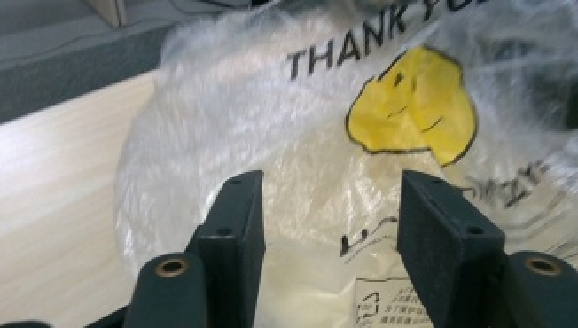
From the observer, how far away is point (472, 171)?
138mm

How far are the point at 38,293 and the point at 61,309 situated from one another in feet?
0.071

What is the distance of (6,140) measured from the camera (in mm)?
354

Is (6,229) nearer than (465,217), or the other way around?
(465,217)

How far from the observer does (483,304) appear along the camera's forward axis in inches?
2.31

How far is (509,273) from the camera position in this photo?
0.053m

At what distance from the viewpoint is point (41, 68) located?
1.380m

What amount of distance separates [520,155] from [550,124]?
15 mm

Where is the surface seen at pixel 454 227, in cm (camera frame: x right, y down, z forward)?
(2.7, 1.0, 6.1)

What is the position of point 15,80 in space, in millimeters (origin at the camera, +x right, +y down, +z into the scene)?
(-915, -278, 1315)

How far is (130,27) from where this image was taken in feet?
5.331

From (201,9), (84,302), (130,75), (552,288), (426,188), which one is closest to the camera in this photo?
(552,288)

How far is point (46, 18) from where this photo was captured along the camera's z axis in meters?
1.579

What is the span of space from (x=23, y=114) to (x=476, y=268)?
1456mm

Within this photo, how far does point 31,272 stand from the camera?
0.279m

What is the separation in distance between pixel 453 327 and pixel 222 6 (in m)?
1.937

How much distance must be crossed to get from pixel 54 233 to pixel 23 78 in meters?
1.299

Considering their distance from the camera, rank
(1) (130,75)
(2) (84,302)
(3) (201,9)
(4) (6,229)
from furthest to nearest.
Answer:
(3) (201,9)
(1) (130,75)
(4) (6,229)
(2) (84,302)

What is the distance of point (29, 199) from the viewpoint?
31.9 cm

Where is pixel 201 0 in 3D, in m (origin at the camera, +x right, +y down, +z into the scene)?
(-0.407, -0.761, 1.824)

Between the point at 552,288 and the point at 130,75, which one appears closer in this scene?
the point at 552,288

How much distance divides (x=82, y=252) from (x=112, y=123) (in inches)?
5.63

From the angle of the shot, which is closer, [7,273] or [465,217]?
[465,217]
